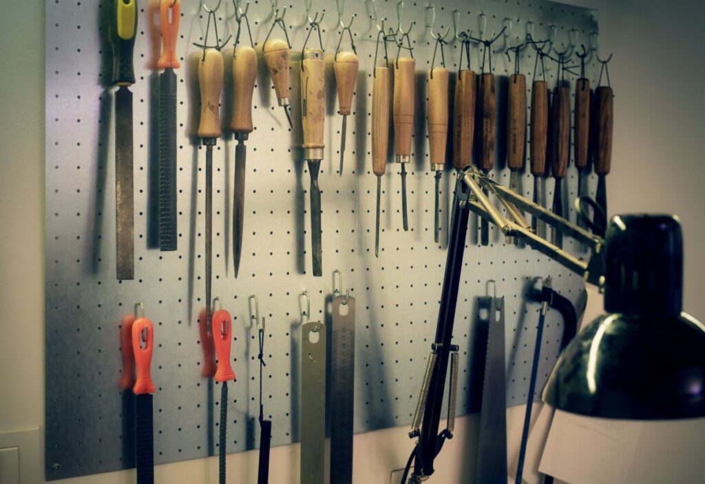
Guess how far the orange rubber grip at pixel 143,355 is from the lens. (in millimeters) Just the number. 1386
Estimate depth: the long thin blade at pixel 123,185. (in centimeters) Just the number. 138.6
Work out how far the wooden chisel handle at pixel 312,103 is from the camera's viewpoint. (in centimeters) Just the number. 145.9
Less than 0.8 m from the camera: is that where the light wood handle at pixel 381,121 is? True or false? false
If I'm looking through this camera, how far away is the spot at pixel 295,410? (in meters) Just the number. 1.515
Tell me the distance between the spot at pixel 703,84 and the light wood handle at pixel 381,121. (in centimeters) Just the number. 61.7
